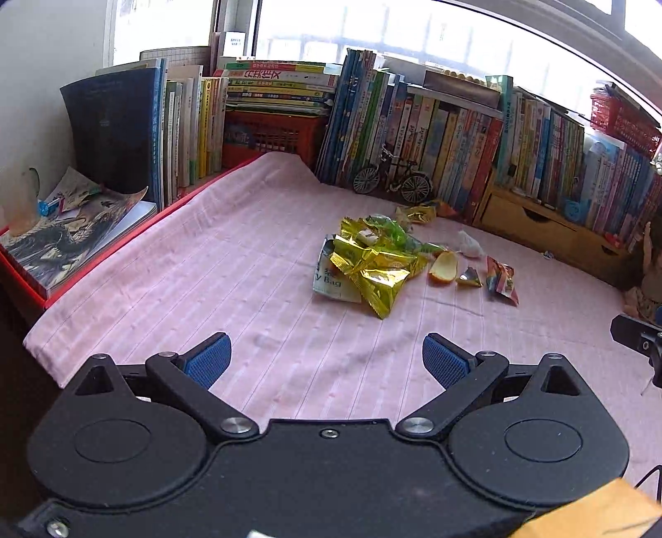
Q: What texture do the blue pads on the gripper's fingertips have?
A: A fine grid of small bumps
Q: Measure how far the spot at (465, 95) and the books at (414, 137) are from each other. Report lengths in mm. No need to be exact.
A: 149mm
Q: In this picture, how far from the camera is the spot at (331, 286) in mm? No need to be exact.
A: 387mm
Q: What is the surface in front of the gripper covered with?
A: It is covered with a pale pink cloth.
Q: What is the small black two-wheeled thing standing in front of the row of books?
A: A miniature bicycle
